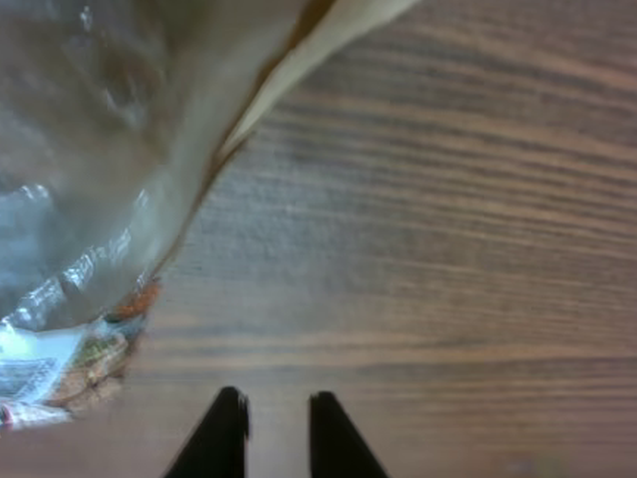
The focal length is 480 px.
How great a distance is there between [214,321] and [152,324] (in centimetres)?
2.0

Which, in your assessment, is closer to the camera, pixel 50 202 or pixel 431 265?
pixel 50 202

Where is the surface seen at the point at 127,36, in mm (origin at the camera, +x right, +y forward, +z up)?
(-38, 91, 40)

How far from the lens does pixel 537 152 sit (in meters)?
0.117

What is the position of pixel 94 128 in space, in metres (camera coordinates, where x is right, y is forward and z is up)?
(-0.050, 0.103, 0.025)

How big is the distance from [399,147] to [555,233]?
0.181ft

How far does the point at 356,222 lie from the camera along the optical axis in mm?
127

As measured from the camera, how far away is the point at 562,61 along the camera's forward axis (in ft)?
0.336

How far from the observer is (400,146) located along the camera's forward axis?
0.113 metres

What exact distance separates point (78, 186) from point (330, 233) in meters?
0.064

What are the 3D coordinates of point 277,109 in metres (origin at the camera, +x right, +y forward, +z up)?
(-0.009, 0.104, 0.028)

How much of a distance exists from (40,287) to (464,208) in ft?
0.392

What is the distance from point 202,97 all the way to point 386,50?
0.130 ft

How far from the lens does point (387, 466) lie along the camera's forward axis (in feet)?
0.740

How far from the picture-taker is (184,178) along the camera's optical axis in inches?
4.47

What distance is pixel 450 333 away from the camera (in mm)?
162

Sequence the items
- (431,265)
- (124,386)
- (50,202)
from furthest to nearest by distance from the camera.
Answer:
1. (124,386)
2. (431,265)
3. (50,202)

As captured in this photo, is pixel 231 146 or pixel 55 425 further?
pixel 55 425

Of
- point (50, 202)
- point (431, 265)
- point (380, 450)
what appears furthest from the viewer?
point (380, 450)

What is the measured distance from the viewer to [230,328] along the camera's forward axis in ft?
0.498

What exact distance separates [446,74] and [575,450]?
205 mm

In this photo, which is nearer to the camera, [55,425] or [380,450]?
[55,425]

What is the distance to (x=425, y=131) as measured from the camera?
0.111m
